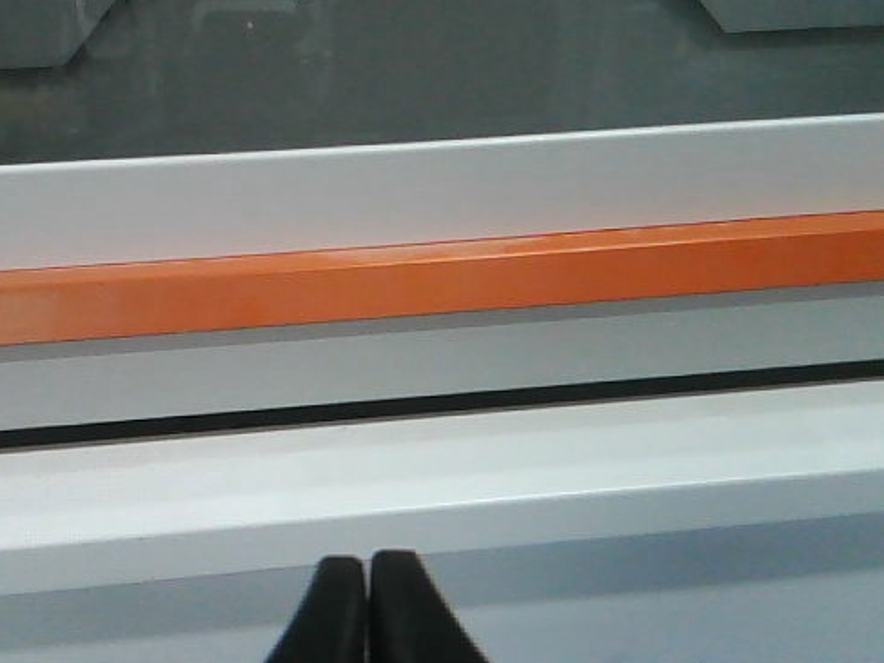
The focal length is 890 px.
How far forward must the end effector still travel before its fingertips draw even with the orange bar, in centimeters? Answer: The axial distance from the jaws to the orange bar is 20.3 centimeters.
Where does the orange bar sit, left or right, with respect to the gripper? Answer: With the gripper as reference, the orange bar sits to the right.
